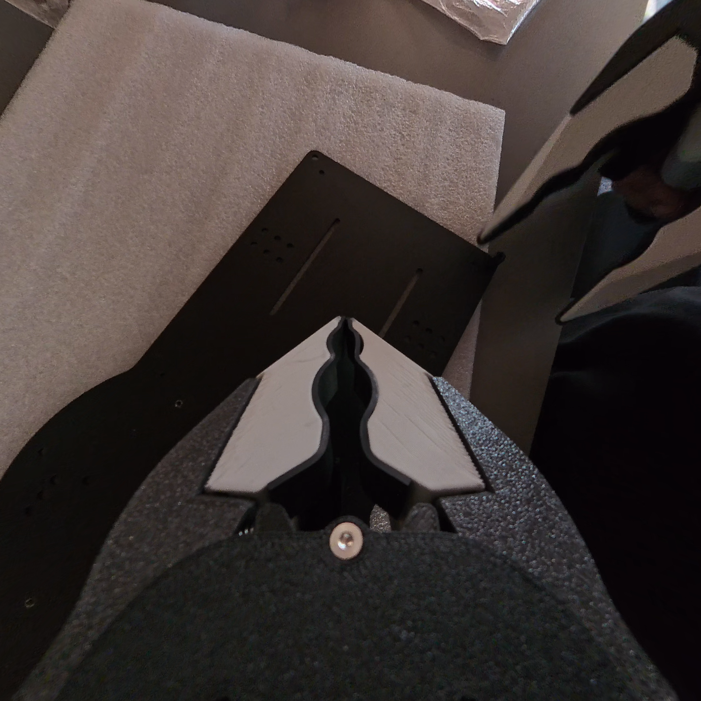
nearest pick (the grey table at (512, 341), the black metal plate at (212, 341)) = the black metal plate
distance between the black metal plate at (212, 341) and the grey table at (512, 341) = 164 mm
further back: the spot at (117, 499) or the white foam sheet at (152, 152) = the white foam sheet at (152, 152)
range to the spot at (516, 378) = 166 mm
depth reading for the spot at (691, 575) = 115 mm
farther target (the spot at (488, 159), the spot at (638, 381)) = the spot at (488, 159)
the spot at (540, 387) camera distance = 167 mm
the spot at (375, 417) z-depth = 82 mm
